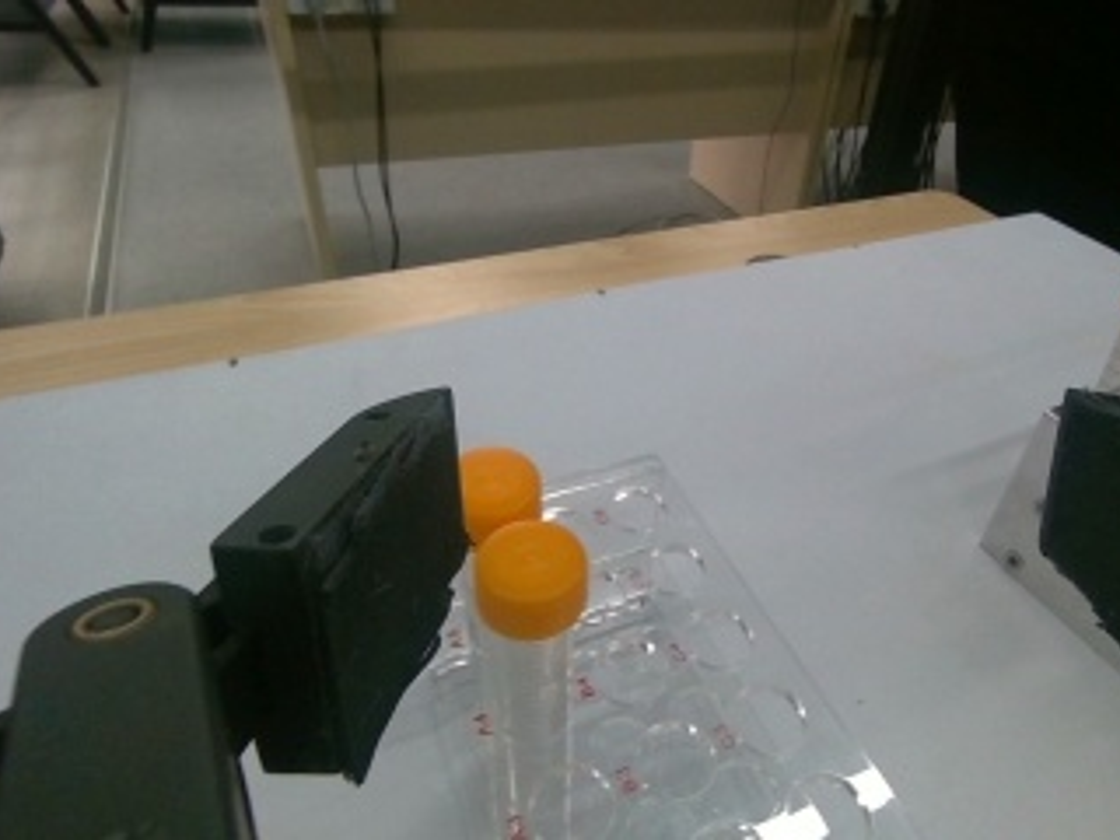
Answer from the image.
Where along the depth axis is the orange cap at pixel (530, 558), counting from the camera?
140 millimeters.
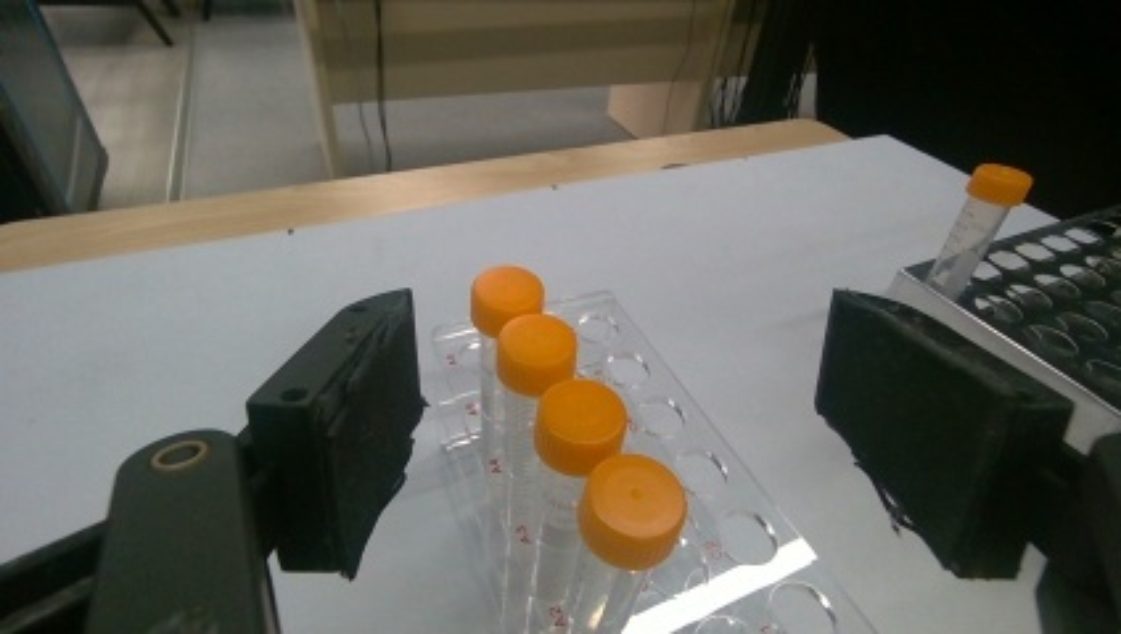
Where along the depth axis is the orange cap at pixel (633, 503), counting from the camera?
113 millimeters.
